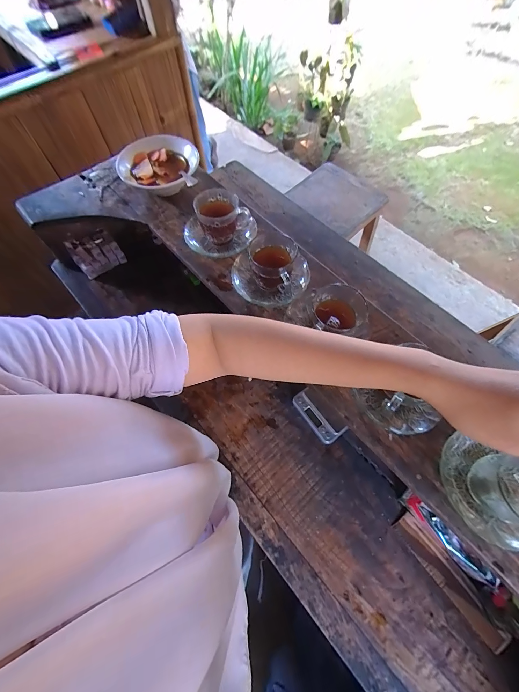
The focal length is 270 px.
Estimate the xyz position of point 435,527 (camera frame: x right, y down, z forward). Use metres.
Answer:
(0.268, 0.277, 0.417)

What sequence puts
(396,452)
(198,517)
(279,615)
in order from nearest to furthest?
1. (198,517)
2. (396,452)
3. (279,615)

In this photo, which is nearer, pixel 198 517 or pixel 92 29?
pixel 198 517

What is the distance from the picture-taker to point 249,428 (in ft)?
1.773

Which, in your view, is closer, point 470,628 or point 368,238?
point 470,628

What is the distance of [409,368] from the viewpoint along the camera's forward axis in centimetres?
22.6

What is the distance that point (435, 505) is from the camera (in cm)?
35.8

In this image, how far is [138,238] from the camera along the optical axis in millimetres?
732

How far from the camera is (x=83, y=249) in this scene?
0.623 m

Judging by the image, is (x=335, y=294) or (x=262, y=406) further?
(x=262, y=406)

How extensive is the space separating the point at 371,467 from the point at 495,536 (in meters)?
0.197

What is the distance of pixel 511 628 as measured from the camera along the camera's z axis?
40.3cm

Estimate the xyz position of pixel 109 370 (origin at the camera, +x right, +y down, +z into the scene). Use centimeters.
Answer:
(-12.2, 2.0, 22.3)

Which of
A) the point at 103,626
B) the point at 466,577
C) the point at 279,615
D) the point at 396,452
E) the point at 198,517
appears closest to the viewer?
the point at 103,626

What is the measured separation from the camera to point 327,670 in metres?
0.811

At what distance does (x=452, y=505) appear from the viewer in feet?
1.164

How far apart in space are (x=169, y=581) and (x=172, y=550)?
17mm

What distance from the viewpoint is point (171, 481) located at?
220 mm

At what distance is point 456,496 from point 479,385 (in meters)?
0.249

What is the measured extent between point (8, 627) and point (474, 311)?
211.2cm

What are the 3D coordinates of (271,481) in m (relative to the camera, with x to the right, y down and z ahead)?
(0.023, 0.247, 0.500)

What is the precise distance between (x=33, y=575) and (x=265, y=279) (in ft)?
1.369

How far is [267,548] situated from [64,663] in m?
0.384
